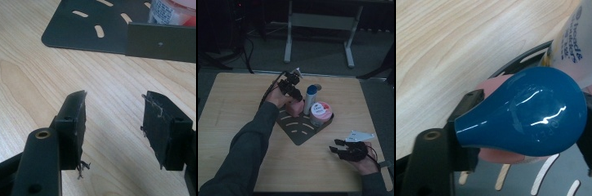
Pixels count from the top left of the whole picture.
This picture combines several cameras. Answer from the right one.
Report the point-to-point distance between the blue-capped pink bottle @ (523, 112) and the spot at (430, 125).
About 16.7 cm, straight-line.
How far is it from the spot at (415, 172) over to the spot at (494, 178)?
The distance is about 15.9 cm.
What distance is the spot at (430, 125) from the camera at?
Maybe 21.0 cm.
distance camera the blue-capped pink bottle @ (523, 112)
6.8 cm or so.
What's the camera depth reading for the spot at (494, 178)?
Somewhere near 19.8 cm.
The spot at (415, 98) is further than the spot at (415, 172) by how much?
Something like 16.0 cm.
